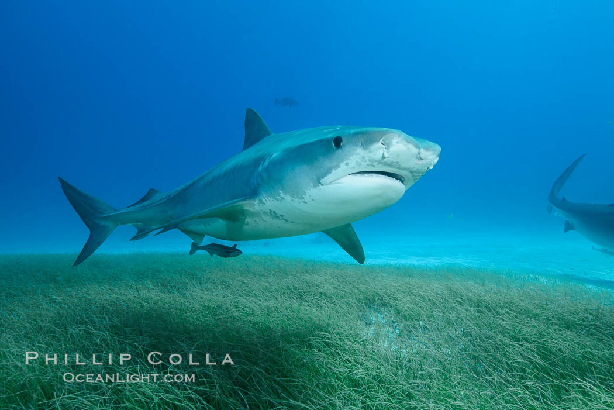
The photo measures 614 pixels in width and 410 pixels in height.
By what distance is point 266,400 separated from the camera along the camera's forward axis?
6.03 feet

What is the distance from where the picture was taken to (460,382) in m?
2.04

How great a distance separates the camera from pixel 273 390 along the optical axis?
6.35 feet

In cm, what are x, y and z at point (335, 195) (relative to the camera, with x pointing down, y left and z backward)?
(-10, -28, -253)

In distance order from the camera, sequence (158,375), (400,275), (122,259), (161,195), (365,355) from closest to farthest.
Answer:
(158,375) < (365,355) < (161,195) < (400,275) < (122,259)

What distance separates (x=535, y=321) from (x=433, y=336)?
1.46 meters

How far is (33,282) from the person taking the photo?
588 cm

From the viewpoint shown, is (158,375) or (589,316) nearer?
(158,375)

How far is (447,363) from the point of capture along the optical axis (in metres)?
2.28

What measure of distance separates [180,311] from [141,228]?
277cm

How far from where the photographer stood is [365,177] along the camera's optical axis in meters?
2.36

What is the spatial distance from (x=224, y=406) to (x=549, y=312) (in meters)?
4.31

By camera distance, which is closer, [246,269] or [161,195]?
[161,195]

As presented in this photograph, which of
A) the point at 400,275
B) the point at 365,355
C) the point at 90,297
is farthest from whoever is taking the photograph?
the point at 400,275

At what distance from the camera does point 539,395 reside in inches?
71.7

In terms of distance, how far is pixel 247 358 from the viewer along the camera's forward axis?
228cm

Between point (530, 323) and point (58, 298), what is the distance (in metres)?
6.68

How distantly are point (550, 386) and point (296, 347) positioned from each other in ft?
6.88

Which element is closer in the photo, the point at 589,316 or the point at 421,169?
the point at 421,169

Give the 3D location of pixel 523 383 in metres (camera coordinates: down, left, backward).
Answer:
(1.48, -1.79, -2.15)

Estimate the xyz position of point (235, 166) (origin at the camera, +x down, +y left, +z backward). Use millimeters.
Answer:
(-574, 1072, -3916)

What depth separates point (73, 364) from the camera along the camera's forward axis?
2188mm

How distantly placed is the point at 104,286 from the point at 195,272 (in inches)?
81.5
